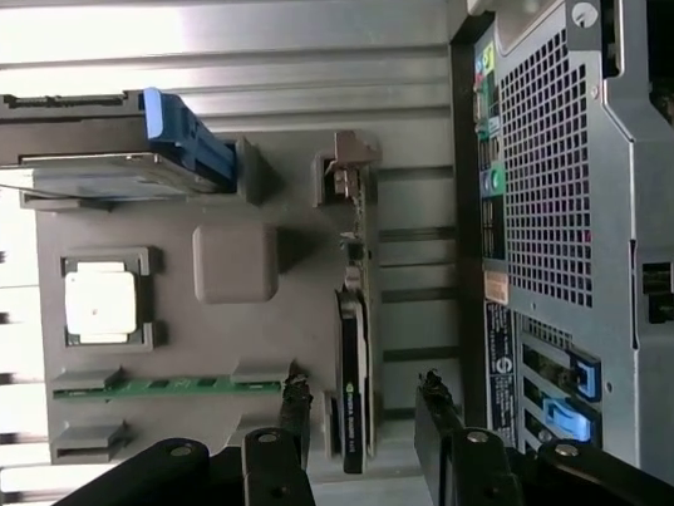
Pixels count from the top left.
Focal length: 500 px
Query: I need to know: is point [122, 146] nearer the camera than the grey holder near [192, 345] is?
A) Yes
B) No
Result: A
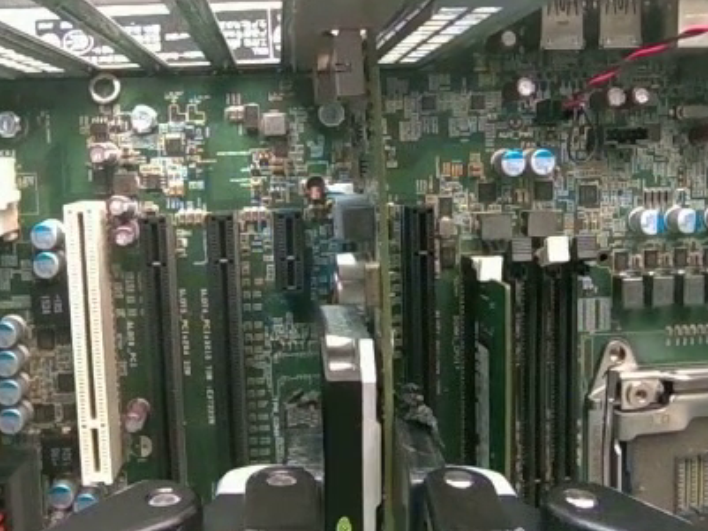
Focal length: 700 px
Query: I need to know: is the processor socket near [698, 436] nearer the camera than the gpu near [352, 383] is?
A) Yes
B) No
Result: B
